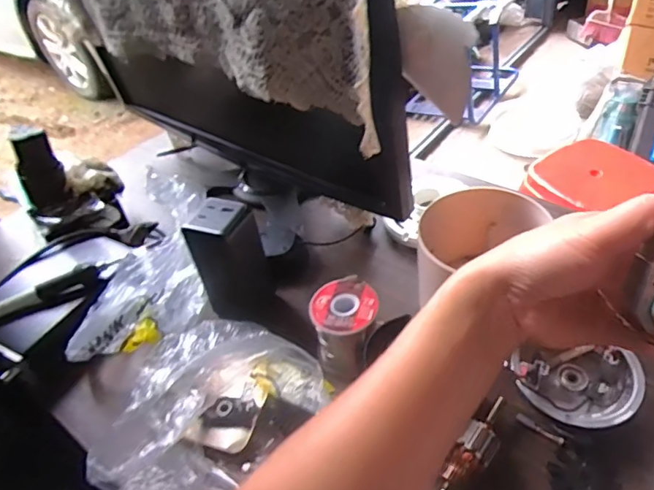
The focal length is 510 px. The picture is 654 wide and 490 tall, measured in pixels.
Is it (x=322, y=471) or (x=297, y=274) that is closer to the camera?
(x=322, y=471)

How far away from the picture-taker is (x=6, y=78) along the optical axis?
227.4 centimetres

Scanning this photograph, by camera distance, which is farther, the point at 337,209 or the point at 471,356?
the point at 337,209

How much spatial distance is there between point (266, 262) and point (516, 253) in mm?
311

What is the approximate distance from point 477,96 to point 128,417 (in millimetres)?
2008

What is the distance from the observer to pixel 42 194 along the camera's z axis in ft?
2.06

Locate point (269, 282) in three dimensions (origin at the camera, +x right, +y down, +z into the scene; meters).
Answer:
(-0.061, 0.040, 0.572)

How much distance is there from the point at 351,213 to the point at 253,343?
0.806 ft

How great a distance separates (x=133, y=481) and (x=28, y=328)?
24.1 cm

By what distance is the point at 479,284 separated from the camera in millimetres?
301

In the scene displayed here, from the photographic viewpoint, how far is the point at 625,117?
4.918 ft

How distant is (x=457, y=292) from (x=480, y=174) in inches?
60.73

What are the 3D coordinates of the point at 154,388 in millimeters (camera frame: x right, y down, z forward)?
(-124, 103, 397)

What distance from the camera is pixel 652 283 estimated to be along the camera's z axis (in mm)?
256

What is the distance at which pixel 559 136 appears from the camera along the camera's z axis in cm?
185.6

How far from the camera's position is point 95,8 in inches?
21.60

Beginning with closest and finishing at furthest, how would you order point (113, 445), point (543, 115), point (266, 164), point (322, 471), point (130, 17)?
point (322, 471)
point (113, 445)
point (130, 17)
point (266, 164)
point (543, 115)

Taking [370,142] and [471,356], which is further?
[370,142]

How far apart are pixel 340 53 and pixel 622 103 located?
56.47 inches

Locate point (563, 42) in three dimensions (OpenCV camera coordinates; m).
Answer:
(1.153, -0.987, 2.351)

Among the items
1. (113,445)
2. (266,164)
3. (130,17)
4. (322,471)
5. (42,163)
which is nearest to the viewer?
(322,471)

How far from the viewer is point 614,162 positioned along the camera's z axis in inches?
46.25

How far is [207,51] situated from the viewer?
19.62 inches
